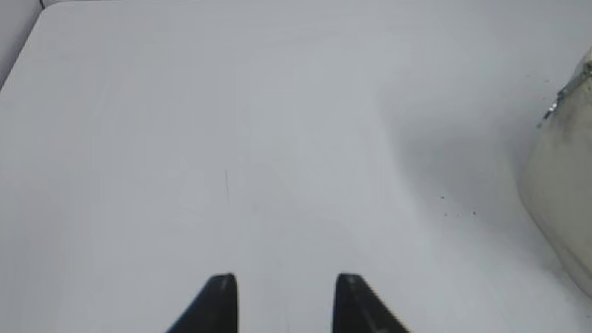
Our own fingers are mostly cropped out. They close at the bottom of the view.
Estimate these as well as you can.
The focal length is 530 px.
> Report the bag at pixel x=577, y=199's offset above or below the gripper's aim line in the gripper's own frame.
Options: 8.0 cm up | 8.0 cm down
8.0 cm down
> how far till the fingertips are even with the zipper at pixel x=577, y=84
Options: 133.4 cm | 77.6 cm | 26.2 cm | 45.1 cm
26.2 cm
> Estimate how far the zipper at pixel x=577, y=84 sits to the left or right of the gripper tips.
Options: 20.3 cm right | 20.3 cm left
20.3 cm right
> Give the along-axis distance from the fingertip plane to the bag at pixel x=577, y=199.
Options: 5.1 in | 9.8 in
9.8 in
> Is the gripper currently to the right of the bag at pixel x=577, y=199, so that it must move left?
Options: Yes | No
No
